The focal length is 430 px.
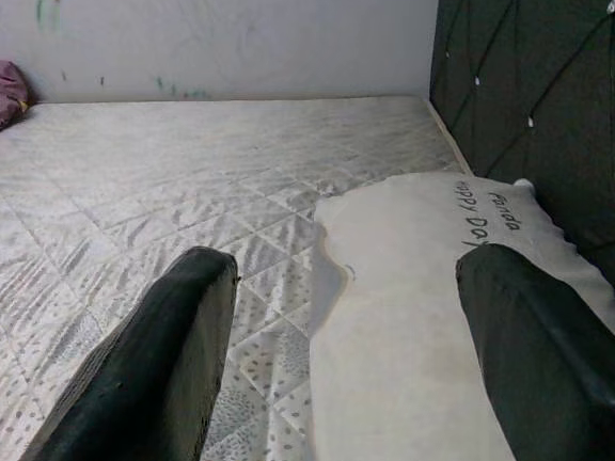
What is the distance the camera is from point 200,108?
1264 millimetres

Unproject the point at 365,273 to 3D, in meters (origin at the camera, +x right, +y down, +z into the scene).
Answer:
(0.059, 0.043, 0.435)

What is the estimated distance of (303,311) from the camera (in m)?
0.588

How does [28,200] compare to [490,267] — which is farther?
[28,200]

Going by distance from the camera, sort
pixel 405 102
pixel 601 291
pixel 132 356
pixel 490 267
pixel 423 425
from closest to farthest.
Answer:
1. pixel 132 356
2. pixel 490 267
3. pixel 423 425
4. pixel 601 291
5. pixel 405 102

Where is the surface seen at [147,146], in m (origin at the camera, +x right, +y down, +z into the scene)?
(-0.383, -0.202, 1.055)

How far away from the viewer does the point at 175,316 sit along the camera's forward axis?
0.070m

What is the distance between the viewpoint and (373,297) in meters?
0.404

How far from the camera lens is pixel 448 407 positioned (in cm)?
29.6

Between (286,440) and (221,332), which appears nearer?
(221,332)

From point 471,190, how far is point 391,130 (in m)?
0.580

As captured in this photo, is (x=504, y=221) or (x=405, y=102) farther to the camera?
(x=405, y=102)

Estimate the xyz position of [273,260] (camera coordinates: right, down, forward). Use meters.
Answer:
(-0.052, 0.047, 0.677)

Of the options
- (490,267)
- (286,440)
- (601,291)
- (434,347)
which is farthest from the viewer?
(286,440)

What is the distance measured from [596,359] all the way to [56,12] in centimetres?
154.4

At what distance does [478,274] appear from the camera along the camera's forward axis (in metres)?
0.095

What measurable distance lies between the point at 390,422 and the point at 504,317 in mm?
253

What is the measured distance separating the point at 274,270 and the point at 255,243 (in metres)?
0.078

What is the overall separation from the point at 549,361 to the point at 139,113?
1342 mm

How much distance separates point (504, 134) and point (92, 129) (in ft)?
3.319

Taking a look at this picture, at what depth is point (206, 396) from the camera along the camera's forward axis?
0.083 meters

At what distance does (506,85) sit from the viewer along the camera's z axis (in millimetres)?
706

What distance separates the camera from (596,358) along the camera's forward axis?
0.204ft
